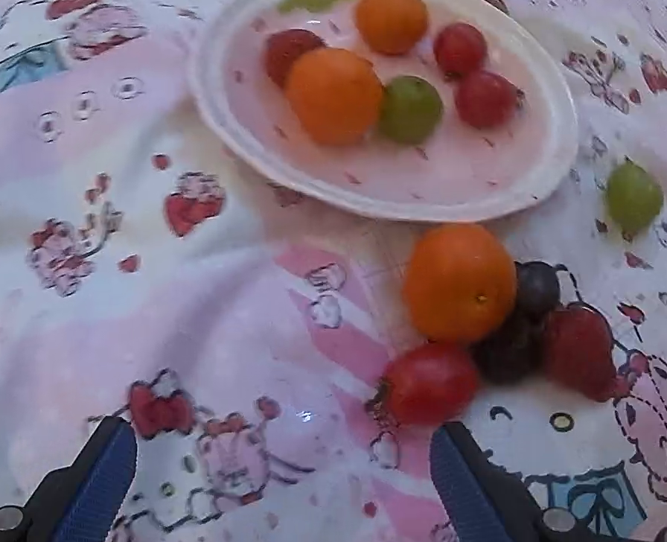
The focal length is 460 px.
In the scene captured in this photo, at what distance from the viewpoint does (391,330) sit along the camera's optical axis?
0.556 ft

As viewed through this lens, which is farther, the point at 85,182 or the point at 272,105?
the point at 272,105

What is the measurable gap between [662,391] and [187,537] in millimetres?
189

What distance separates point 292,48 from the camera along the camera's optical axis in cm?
20.5

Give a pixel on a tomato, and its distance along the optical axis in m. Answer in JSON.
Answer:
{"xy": [432, 383], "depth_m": 0.145}

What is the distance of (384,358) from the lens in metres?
0.165

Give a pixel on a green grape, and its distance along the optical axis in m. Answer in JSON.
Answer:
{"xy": [634, 194], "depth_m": 0.187}

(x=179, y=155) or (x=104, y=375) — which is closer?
(x=104, y=375)

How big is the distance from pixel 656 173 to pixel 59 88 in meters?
0.326

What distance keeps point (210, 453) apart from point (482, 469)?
3.55 inches

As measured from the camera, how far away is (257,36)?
230mm

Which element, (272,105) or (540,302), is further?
(272,105)

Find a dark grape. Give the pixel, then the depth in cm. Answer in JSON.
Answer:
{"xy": [537, 284], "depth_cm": 17.1}

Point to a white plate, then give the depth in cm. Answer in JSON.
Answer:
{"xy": [547, 178], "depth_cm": 18.7}

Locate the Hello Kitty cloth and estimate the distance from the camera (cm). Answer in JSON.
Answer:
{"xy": [56, 275], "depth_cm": 16.7}

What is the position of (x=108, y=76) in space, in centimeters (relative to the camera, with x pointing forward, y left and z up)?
(20.2, 11.3, 10.4)

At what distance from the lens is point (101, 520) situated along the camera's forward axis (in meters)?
0.077

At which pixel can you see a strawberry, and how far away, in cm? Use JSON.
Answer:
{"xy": [581, 351], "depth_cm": 14.8}

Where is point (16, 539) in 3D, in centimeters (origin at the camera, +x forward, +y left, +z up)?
(5.4, 5.3, -4.5)

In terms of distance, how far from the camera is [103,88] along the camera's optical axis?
0.199m

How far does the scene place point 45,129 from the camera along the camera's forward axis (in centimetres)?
18.8

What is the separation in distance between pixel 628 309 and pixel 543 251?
4.9cm

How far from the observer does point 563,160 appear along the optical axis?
7.59 inches
